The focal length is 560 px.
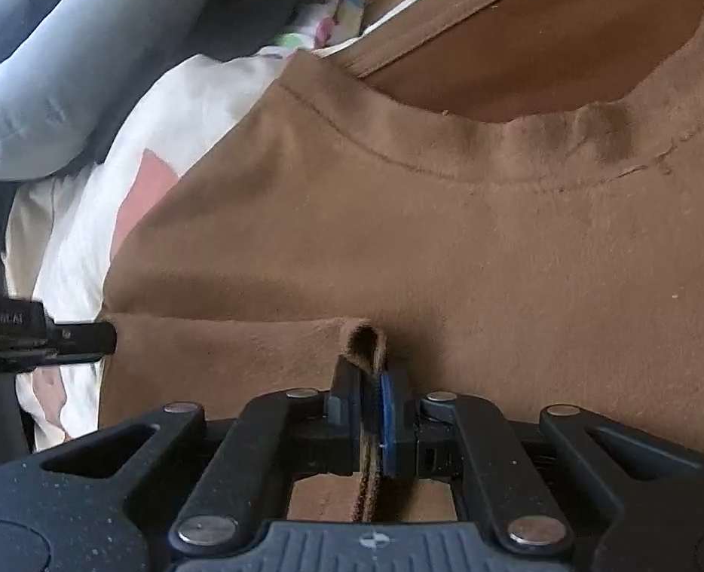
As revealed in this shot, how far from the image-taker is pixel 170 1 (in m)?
0.291

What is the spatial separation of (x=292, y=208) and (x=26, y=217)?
30.9cm

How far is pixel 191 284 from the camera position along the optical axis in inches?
9.10

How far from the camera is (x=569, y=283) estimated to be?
12.7 centimetres

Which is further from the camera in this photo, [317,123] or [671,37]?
[317,123]

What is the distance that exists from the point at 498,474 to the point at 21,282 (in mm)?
420

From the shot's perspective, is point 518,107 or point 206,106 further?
point 206,106

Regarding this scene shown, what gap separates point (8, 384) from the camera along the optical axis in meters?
0.401

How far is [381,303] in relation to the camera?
0.554ft

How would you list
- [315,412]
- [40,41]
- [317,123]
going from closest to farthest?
[315,412], [317,123], [40,41]

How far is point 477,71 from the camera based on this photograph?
169mm

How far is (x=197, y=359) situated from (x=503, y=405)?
11.0 cm

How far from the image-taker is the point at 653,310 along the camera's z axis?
0.109 metres

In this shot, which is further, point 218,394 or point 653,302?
point 218,394

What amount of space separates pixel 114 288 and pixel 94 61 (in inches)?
5.55

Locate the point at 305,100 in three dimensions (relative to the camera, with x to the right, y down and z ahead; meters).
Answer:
(-0.019, -0.072, 0.212)

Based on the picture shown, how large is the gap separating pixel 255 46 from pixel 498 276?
0.733 ft

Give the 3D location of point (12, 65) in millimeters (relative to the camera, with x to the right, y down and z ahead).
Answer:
(-219, -134, 290)

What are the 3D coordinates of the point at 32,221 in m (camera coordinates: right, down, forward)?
(-0.258, -0.047, 0.400)

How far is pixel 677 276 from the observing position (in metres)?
0.107

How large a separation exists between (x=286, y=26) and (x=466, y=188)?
0.200 m

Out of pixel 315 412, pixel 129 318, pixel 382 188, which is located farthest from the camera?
pixel 129 318

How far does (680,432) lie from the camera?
0.318ft
